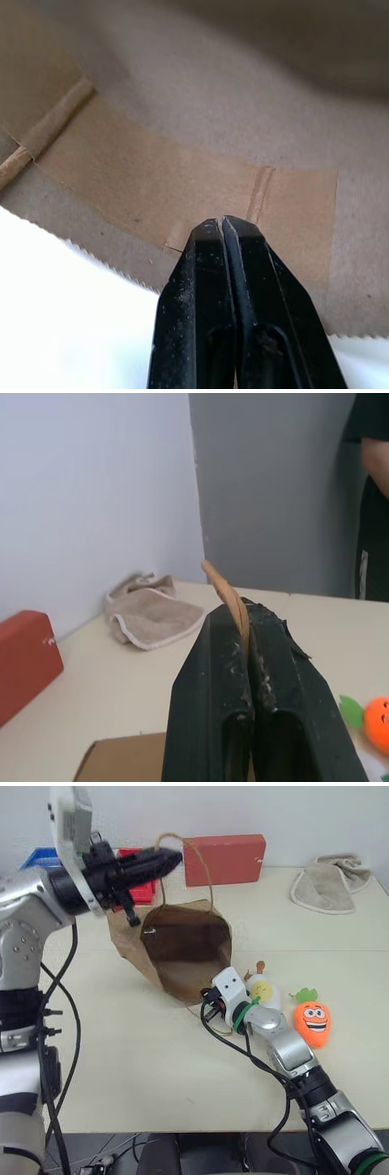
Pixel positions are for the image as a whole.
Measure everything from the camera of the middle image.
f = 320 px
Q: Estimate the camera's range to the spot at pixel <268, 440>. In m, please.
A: ~0.877 metres.
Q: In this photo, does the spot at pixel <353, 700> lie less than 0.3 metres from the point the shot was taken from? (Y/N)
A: N.
